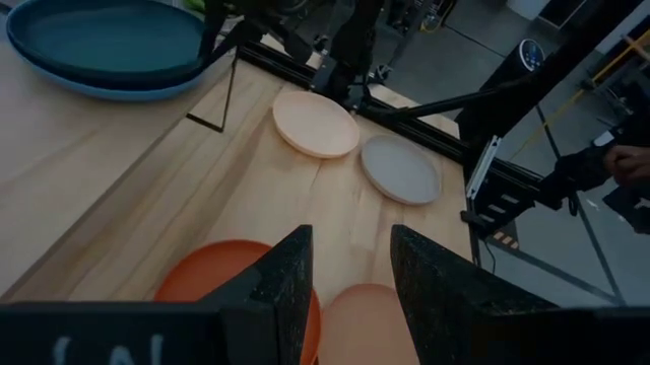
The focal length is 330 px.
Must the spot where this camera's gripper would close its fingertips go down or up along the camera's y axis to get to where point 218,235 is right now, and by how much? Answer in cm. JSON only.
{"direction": "down", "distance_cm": 5.1}

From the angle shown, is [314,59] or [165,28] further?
[314,59]

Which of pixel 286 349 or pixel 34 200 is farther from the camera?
pixel 34 200

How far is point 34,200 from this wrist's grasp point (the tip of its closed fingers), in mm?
290

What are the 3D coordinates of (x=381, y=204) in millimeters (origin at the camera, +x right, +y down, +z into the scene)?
(102, 35, 626)

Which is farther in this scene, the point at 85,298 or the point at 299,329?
the point at 85,298

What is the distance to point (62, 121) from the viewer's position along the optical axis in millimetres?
314

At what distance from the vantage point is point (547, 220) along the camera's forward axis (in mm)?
2341

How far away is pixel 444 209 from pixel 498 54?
384.8cm

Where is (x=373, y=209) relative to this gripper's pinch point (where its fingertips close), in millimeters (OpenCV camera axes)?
(74, 25, 498)

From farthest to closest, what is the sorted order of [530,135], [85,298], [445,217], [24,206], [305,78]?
[530,135] > [305,78] > [445,217] > [85,298] > [24,206]

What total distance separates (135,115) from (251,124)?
0.285 metres

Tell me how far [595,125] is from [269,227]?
440.8 centimetres

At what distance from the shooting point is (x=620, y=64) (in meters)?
3.476

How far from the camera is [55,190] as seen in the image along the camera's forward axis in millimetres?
273

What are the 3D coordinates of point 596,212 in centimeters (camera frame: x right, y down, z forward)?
(209.5, 20.8, 253.3)

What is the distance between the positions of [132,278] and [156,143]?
0.167 meters

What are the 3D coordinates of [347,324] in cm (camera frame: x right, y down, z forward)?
(2.8, 19.2, 45.2)

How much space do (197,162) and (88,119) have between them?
202 mm

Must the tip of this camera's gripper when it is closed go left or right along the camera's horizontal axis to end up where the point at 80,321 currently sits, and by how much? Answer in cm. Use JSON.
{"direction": "left", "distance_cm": 3.6}

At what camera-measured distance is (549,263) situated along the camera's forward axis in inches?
80.72

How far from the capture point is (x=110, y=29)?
0.381 meters

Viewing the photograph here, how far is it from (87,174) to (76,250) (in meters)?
0.149

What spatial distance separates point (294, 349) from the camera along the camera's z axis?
0.076 m

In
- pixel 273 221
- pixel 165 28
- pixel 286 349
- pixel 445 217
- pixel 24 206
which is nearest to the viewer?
pixel 286 349

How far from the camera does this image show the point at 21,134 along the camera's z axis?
0.291 meters

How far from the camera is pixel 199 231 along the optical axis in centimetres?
45.5
